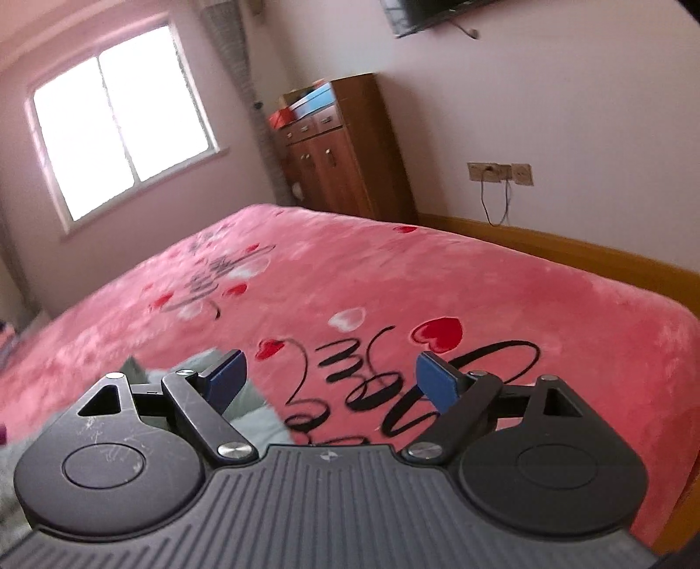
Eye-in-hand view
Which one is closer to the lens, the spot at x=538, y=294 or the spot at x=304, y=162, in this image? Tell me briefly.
The spot at x=538, y=294, it seems.
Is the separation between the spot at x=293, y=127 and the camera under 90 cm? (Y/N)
N
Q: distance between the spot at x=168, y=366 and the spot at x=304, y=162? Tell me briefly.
Just about 179.7 cm.
